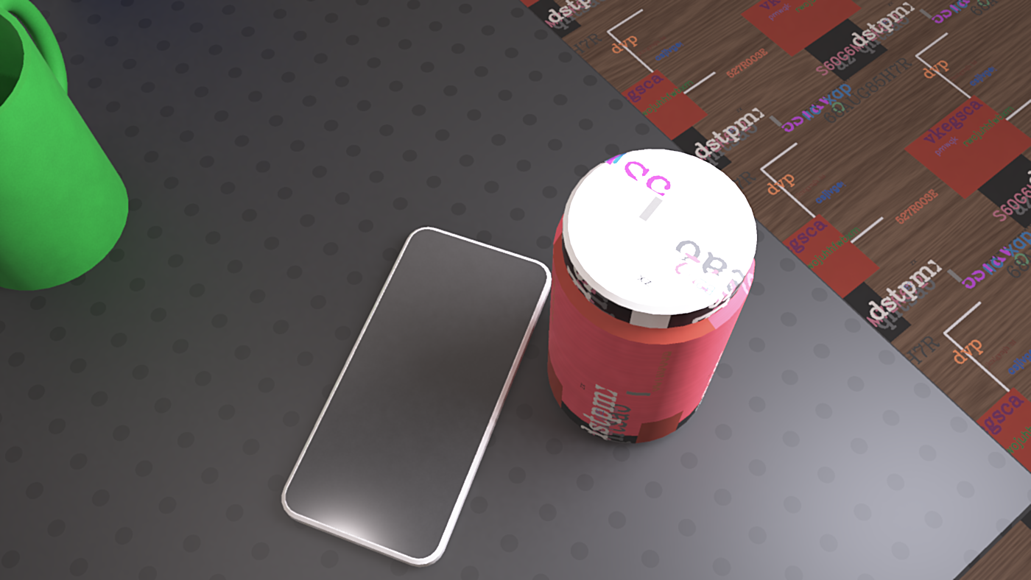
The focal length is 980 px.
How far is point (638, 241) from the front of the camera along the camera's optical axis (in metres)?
0.346

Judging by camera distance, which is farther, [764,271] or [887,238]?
[887,238]

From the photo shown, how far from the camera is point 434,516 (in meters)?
0.427

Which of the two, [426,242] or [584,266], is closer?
[584,266]

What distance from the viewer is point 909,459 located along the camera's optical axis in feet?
1.462

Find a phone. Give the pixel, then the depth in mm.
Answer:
(419, 397), 453 mm

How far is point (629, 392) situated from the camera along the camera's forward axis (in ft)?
1.285

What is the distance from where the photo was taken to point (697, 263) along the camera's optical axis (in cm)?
34.2

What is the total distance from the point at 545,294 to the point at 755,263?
109 millimetres

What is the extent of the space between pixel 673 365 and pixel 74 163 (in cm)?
29.0

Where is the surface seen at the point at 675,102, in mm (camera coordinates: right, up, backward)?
(225, 263, -1373)

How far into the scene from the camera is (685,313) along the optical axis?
33.6 centimetres

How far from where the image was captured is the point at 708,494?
43.9cm

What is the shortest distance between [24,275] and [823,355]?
39.0 cm

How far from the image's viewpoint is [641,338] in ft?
1.146

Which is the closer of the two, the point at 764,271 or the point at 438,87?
the point at 764,271

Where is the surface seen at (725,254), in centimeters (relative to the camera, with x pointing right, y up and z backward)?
(7.3, 1.3, -34.3)

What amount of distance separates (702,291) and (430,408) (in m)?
0.163
